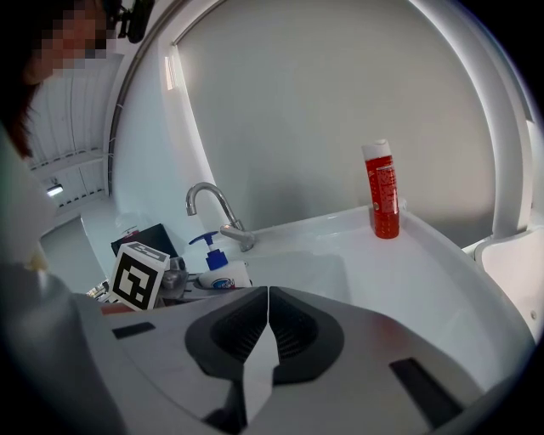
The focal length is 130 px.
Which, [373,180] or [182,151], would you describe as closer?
[373,180]

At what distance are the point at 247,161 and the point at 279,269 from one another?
46.6 centimetres

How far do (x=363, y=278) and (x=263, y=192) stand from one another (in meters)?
0.483

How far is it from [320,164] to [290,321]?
1.601 feet

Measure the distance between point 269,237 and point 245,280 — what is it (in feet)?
0.866

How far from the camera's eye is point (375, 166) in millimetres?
197

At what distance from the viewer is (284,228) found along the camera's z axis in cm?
40.7

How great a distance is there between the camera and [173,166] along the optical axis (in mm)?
533

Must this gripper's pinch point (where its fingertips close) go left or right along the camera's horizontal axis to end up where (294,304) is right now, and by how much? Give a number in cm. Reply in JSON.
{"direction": "right", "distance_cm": 2.2}

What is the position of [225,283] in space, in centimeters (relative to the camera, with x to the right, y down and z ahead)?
(-6.1, 8.4, 16.1)

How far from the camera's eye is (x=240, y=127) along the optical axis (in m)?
0.493

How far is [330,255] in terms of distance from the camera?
27.7 cm

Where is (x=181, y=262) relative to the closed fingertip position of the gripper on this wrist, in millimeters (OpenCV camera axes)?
(-131, 9, 65)

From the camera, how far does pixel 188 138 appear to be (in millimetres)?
565

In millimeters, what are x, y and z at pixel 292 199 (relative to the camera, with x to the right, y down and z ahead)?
(93, -94, 522)

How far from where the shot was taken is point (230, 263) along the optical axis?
0.580 feet

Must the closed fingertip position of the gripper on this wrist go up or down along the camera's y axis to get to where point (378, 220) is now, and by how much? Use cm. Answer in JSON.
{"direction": "up", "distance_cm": 5.7}

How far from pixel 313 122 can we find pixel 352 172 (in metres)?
0.232

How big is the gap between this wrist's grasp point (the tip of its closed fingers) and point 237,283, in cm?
7.8

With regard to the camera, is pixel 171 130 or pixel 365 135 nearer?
pixel 365 135

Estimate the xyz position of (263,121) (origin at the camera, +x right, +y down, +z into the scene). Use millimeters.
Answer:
(-30, -415, 452)

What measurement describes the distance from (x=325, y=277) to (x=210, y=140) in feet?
2.558

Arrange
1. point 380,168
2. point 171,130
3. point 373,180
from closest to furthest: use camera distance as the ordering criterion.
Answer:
point 380,168
point 373,180
point 171,130

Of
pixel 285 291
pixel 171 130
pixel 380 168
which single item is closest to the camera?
pixel 285 291

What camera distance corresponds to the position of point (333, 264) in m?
0.271

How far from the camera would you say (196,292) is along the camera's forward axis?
14.3 cm

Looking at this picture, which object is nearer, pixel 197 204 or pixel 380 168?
pixel 380 168
